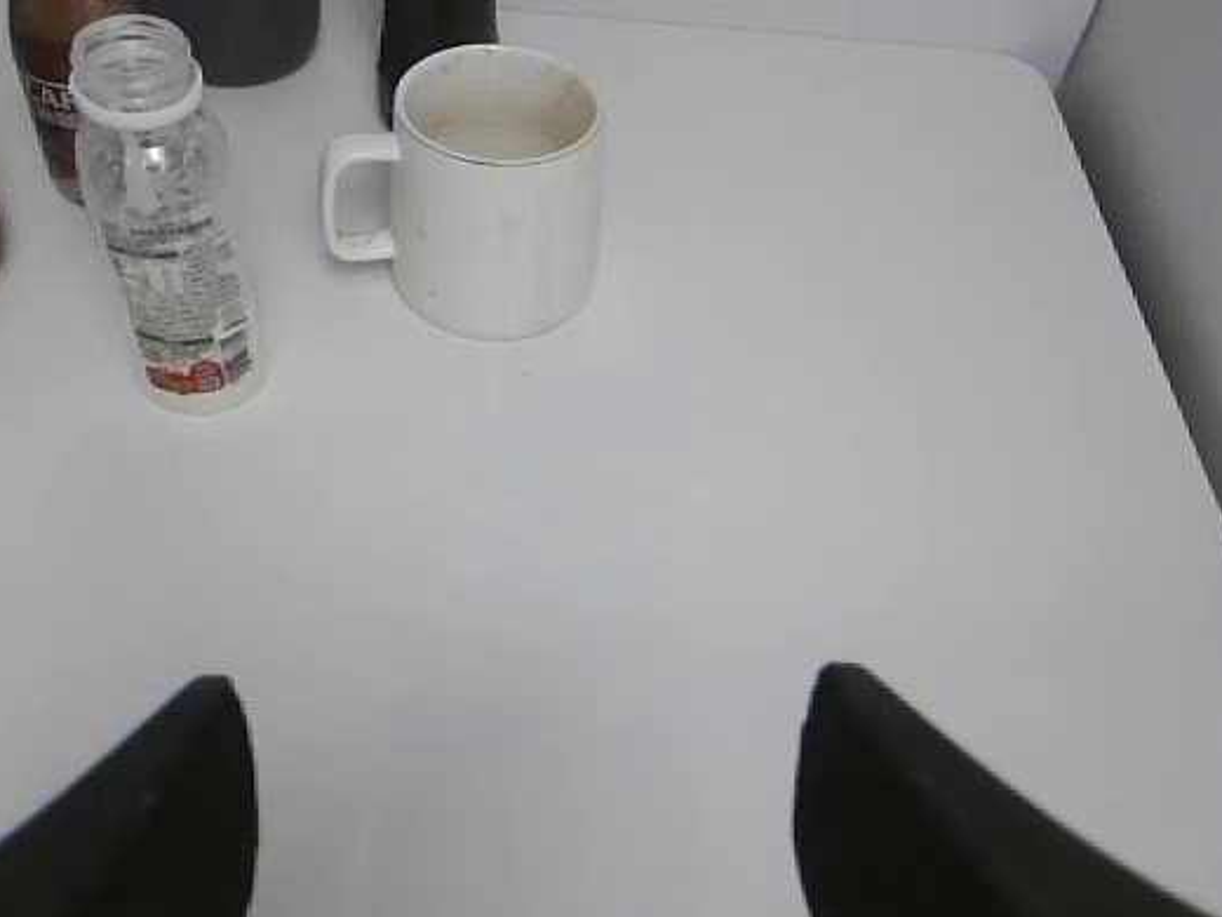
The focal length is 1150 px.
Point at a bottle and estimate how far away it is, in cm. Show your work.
Position in the image: (151, 146)
Opposite edges: (94, 225), (227, 203)
Span in the image = sqrt((227 - 94)^2 + (225 - 203)^2) = 135 px
Real span: about 4.2 cm
Distance = focal length * real span / span in the image = 1150 * 4.2 / 135 = 35.8 cm
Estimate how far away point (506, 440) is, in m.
0.45
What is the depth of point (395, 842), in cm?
35.0
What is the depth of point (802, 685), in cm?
39.2
